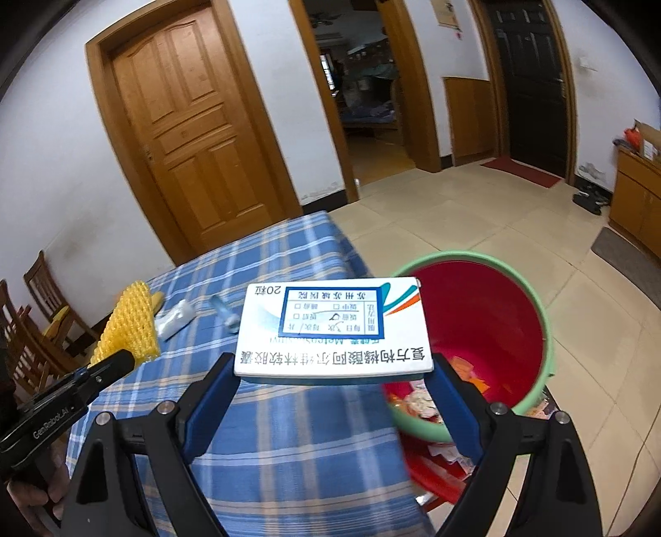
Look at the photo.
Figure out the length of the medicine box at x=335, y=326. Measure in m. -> Looks like 0.086 metres.
